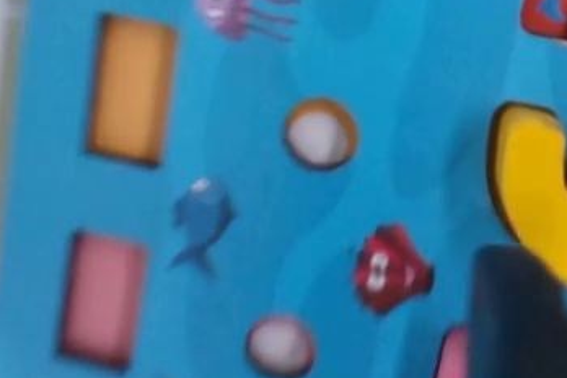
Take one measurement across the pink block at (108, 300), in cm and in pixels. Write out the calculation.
Actual span ≈ 1.4 cm
Edge pixels: (68, 295), (140, 305)
Span in pixels = √((140 − 68)² + (305 − 295)²) = 73 px
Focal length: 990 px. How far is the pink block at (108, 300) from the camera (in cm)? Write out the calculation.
Distance from the camera = focal length × actual span ÷ span in pixels = 990 × 1.4 ÷ 73 = 19.0 cm
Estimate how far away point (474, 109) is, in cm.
15.9
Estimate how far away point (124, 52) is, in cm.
17.3
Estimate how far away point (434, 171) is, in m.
0.162
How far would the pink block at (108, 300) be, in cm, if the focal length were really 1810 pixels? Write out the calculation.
Distance from the camera = focal length × actual span ÷ span in pixels = 1810 × 1.4 ÷ 73 = 34.7 cm
